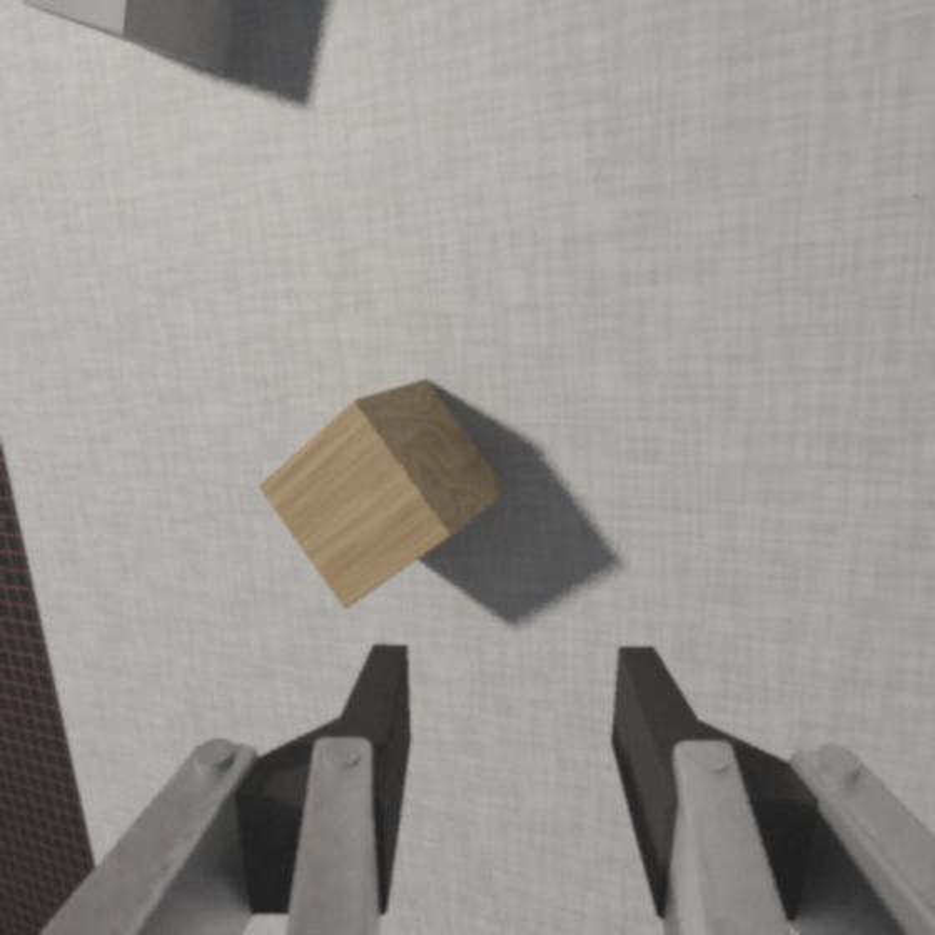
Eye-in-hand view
Relative to where the gripper currently aims, the surface at column 62, row 132 lies 209 millimeters left and 112 millimeters up.
Along where the gripper points, the separation between its tips and the block @ column 381, row 488 is 143 millimeters.
Projected onto the approach axis, the distance from the fingertips to the surface at column 107, row 683 comes to 270 millimeters.
Aligning the TCP with the block @ column 381, row 488 requires a shift to the left.
Distance from the fingertips to the surface at column 808, row 526: 187 millimeters.
Horizontally, the surface at column 107, row 683 is offset from the gripper to the left.
